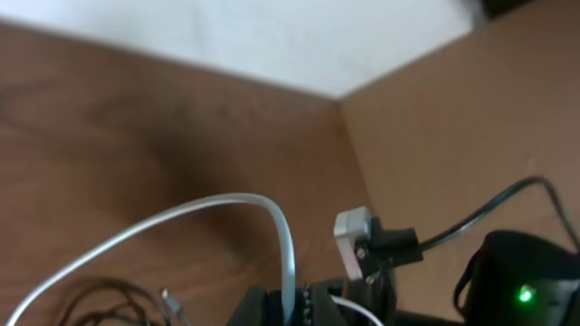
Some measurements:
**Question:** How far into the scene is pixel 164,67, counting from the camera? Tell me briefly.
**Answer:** Somewhere near 59.9cm.

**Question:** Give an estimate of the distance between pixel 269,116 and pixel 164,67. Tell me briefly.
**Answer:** About 24.0cm apart.

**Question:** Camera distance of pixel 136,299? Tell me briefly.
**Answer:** About 44.4cm.

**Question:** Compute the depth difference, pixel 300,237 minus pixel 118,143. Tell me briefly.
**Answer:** Estimated 23.7cm.

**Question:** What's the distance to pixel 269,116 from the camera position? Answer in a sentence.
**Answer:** That's 78.2cm.

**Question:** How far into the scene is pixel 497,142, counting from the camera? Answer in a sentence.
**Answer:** It's about 84.4cm away.

